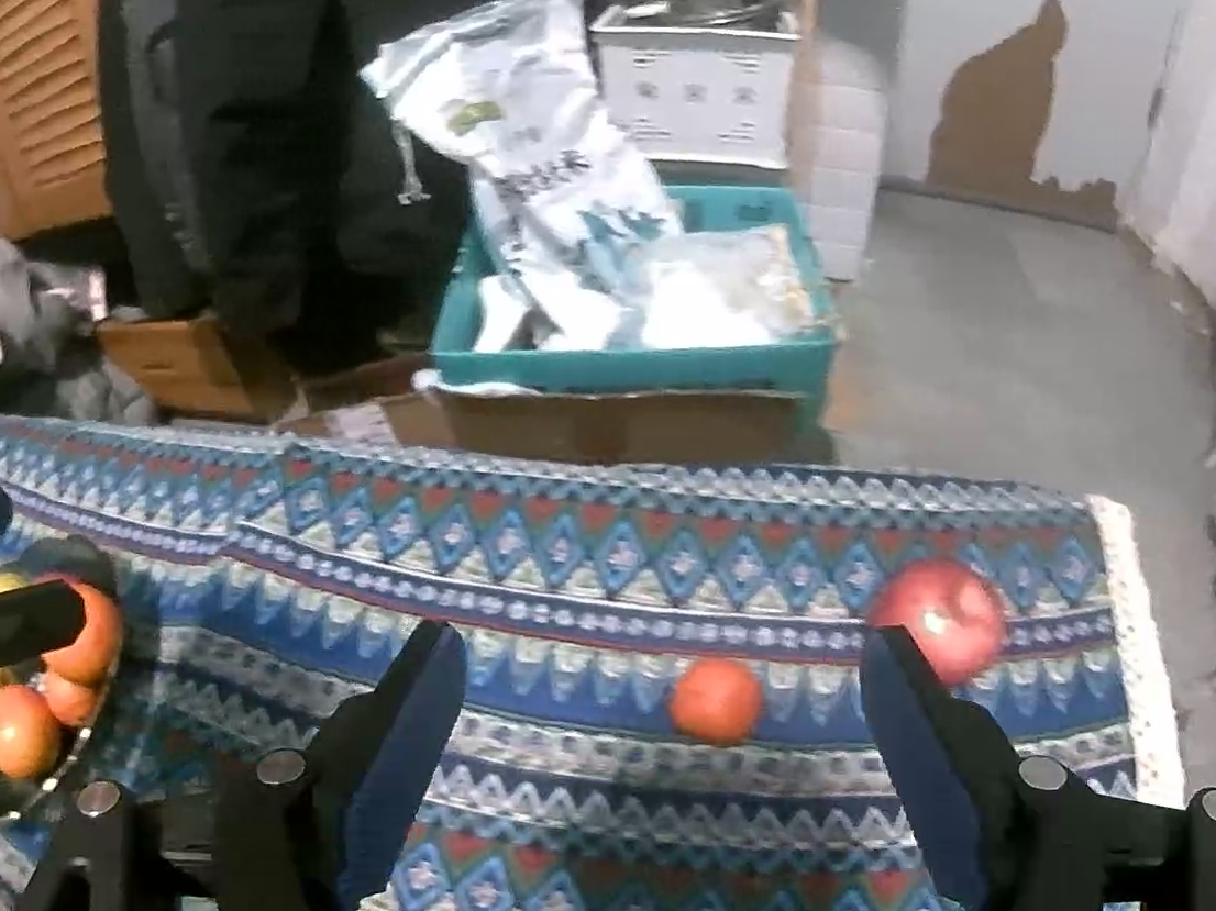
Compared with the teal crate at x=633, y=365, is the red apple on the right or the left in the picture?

Right

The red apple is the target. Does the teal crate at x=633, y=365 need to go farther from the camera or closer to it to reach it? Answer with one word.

Closer

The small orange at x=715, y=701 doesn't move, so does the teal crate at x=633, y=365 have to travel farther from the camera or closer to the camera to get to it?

Closer

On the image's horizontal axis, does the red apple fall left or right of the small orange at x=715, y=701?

Right

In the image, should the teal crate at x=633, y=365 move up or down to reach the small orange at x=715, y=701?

Down

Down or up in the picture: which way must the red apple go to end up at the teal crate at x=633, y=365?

Up

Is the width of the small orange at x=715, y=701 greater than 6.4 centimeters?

No

